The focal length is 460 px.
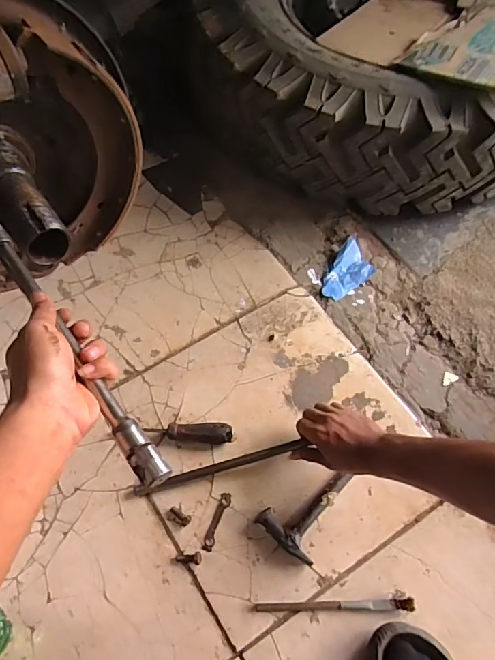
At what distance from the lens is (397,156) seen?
75.5cm

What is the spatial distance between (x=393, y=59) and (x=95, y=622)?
0.931 metres

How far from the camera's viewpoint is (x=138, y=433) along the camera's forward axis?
33.8 centimetres

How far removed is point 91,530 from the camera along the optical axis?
0.595 metres

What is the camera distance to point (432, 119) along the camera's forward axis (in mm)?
723

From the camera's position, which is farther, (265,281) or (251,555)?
(265,281)

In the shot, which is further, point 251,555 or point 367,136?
point 367,136

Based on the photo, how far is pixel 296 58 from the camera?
77.2cm

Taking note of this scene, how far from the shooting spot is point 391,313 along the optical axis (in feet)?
2.604

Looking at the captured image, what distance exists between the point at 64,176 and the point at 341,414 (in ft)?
1.403

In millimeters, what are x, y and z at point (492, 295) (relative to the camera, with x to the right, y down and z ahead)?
(415, -56, 813)

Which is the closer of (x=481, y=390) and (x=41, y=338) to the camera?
(x=41, y=338)

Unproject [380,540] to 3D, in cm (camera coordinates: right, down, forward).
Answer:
(17.9, 28.4, 61.0)

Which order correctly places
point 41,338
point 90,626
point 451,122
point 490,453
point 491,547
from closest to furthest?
point 41,338 < point 490,453 < point 90,626 < point 491,547 < point 451,122

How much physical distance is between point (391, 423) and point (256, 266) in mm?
348

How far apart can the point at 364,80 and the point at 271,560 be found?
72.6 centimetres

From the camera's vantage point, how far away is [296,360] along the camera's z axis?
0.734 m

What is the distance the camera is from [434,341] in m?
0.770

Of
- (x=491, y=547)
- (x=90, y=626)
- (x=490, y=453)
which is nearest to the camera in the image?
(x=490, y=453)

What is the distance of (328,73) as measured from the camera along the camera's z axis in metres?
0.759

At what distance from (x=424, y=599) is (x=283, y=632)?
0.185 meters

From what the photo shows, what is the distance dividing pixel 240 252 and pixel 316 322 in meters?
0.193

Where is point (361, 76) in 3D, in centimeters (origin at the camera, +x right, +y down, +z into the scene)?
(17.6, -39.4, 75.8)
